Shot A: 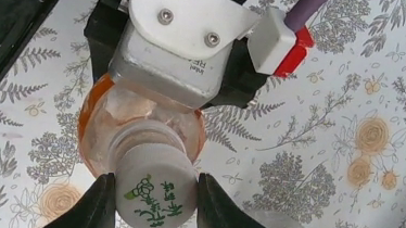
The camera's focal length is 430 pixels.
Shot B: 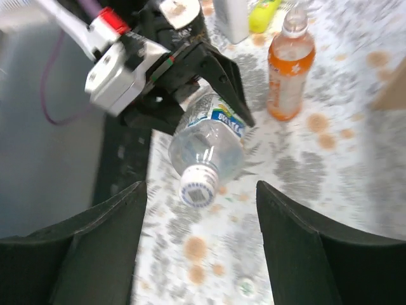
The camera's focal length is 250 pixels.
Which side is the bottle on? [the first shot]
left

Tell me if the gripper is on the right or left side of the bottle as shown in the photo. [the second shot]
left

